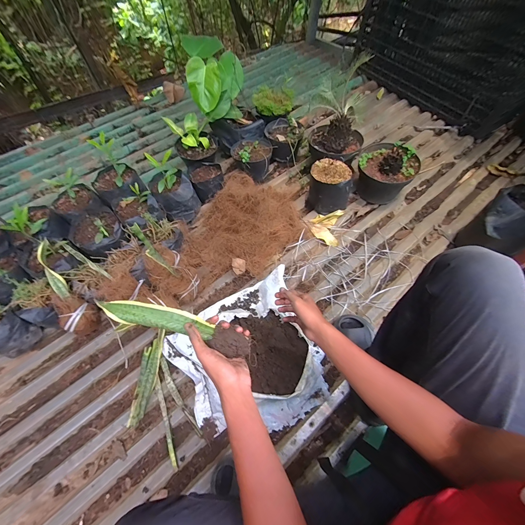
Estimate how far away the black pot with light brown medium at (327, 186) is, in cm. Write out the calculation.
Opposite edges: (327, 157), (327, 214)
Real size ~ 22.1 cm
Size in pixels = 214 - 157 = 57 px
Focal length ~ 250 px
Distance = focal length * real size / size in pixels = 250 * 22.1 / 57 = 96.9 cm
